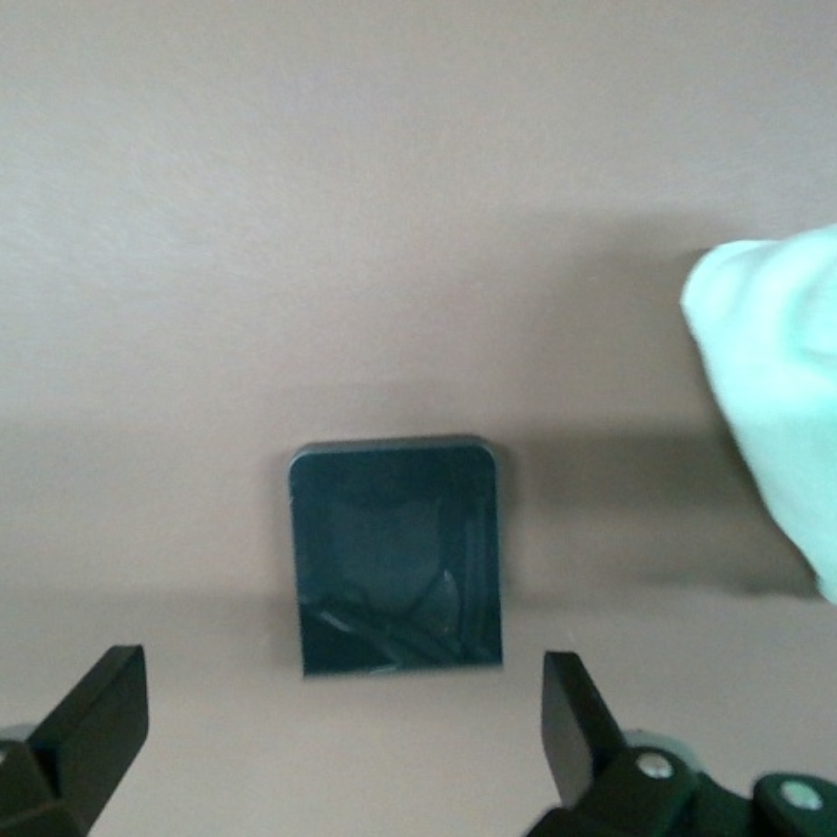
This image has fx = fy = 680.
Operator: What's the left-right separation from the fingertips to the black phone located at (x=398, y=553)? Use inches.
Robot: right by 0.5 in
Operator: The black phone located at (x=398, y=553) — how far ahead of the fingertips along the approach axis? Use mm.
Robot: 77 mm
